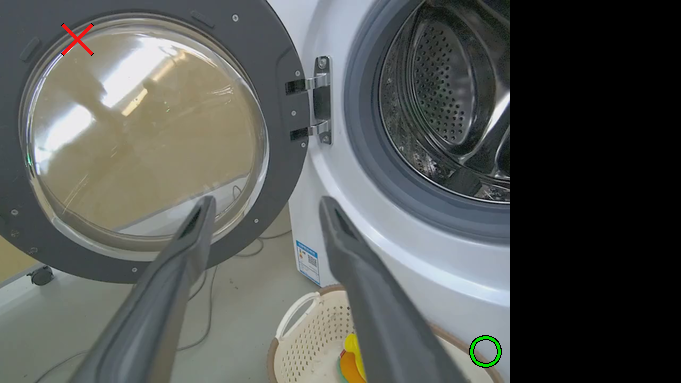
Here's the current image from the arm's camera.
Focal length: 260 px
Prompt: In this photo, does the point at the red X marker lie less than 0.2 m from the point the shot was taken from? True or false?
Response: False.

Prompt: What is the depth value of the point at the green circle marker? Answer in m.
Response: 0.348 m.

